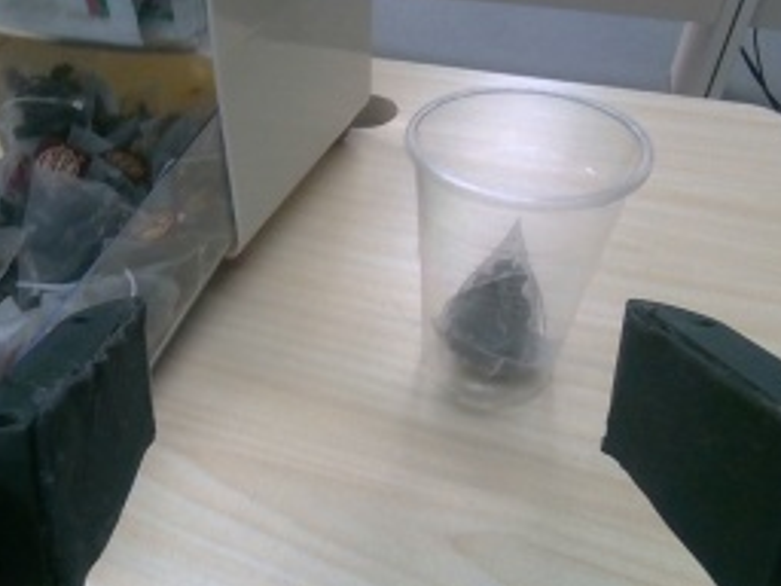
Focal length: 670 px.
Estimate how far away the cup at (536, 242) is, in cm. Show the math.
Real size: about 10.4 cm
Opposite edges: (524, 89), (548, 384)
Size in pixels = sqrt((548 - 524)^2 + (384 - 89)^2) = 296 px
Depth = focal length * real size / size in pixels = 670 * 10.4 / 296 = 23.5 cm
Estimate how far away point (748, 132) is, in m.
0.381
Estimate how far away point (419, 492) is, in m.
0.215
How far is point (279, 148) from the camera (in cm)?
28.6
